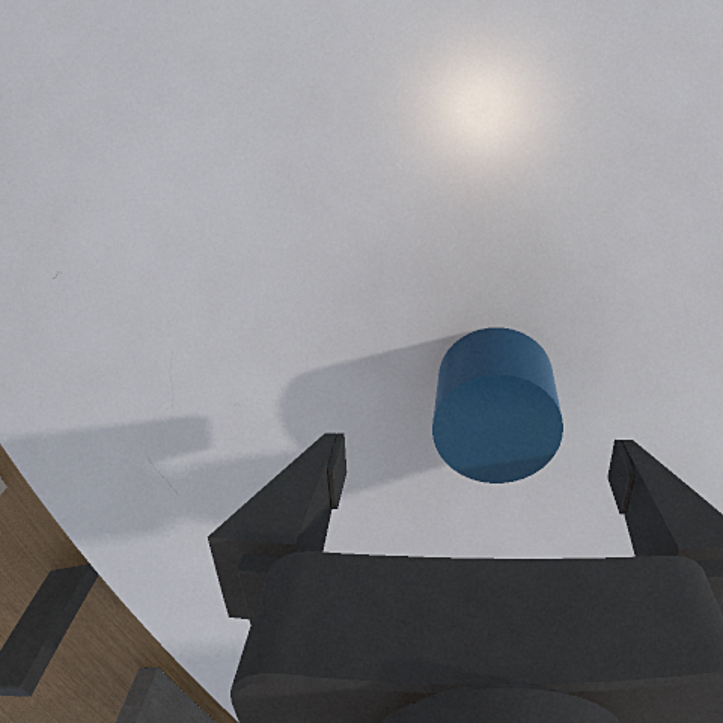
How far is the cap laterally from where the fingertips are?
Right: 4 millimetres.
